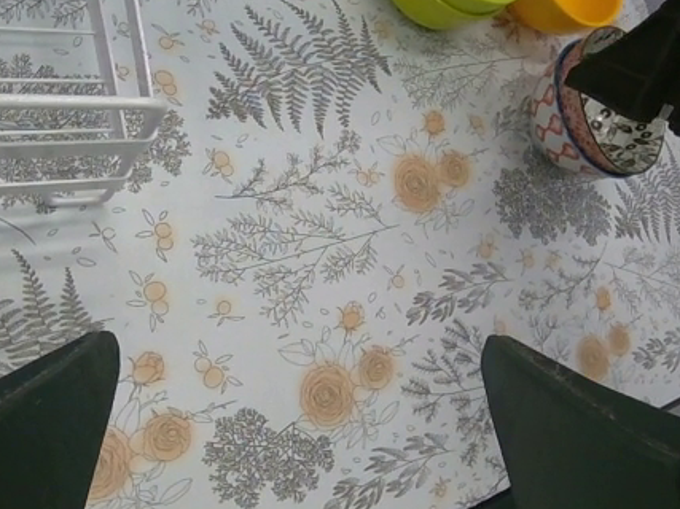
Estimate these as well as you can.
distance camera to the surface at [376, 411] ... 0.41 m.
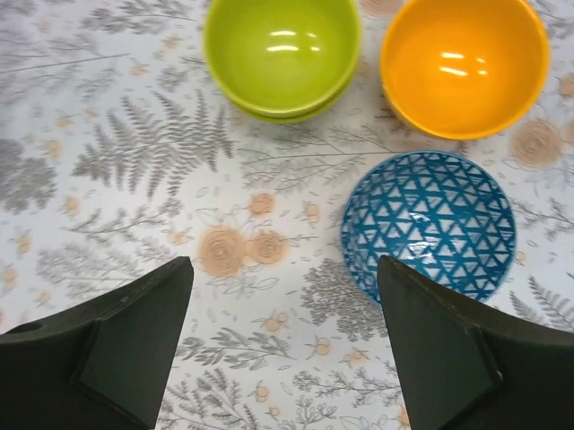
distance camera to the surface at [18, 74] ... 0.34 m.
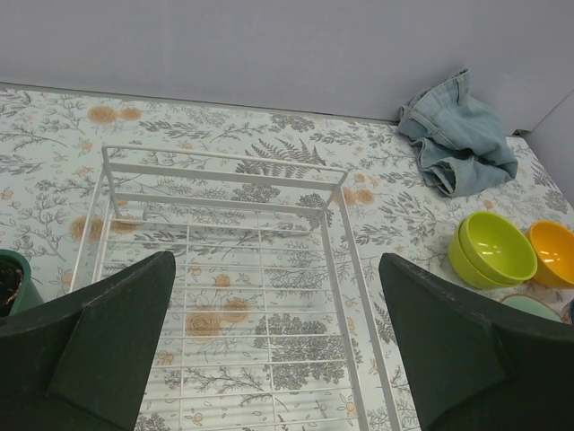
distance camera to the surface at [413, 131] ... 0.65 m.
